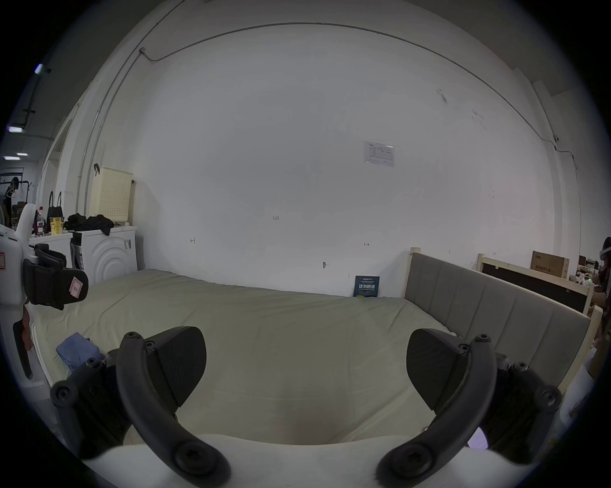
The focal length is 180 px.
Operator: Depth to the surface at 247,338, please. A rough figure will do.
Robot: About 60 cm.
Operator: For my depth test, please say which of the surface at 413,251 and the surface at 363,382 is the farther object.
Robot: The surface at 413,251.
Operator: Where along the depth axis is the surface at 405,188, counting from the camera? A rough figure will do.
Robot: About 112 cm.
Operator: Now find how far the surface at 249,266 is from the surface at 247,338. A rough figure will do.
Robot: About 67 cm.
Operator: How far is the surface at 203,334 from where the picture was taken? A rough figure will do.
Robot: About 56 cm.
Operator: From this vantage point, how far off is the surface at 249,266? A rough figure will do.
Robot: About 121 cm.
Operator: depth from camera for the surface at 231,355
A rough figure will do.
Robot: About 49 cm.
Operator: Estimate how far the surface at 231,355 lies from the surface at 413,251 in the physical scene. A rough figure will do.
Robot: About 119 cm.
